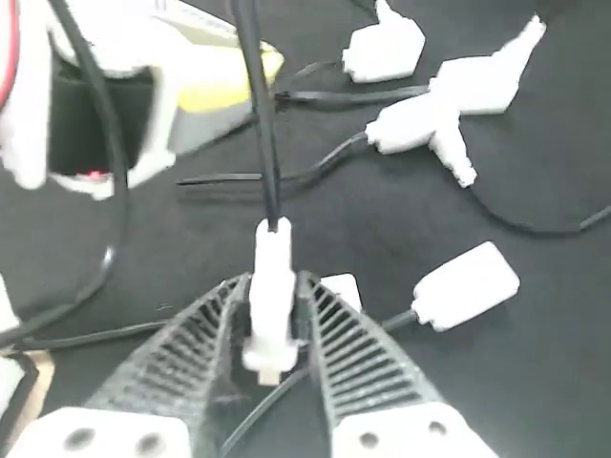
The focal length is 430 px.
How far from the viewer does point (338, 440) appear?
72mm

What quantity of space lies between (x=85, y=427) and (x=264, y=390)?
16.7 centimetres

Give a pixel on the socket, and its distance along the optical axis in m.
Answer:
[468,282], 0.232 m

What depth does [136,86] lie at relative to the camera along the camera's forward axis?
0.13m

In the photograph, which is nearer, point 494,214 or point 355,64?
point 494,214

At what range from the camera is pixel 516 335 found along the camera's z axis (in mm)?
241

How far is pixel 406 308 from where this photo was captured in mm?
246

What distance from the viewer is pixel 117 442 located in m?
0.07

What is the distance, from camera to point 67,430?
68 mm

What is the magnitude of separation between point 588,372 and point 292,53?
27.7cm

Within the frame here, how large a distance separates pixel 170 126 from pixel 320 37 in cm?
22.8

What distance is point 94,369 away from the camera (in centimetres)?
22.7

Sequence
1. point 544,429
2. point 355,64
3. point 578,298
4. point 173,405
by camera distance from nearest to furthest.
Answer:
point 173,405 < point 544,429 < point 578,298 < point 355,64

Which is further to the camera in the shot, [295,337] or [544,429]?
[544,429]

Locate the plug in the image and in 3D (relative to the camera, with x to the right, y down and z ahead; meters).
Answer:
(271, 285), at (-0.007, 0.017, 0.113)

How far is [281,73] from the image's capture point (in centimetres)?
31.6

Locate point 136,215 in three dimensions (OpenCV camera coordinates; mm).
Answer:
(-100, -5, 265)

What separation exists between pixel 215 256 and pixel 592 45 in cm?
33.3

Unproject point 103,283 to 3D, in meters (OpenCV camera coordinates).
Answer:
(-0.111, 0.035, 0.247)
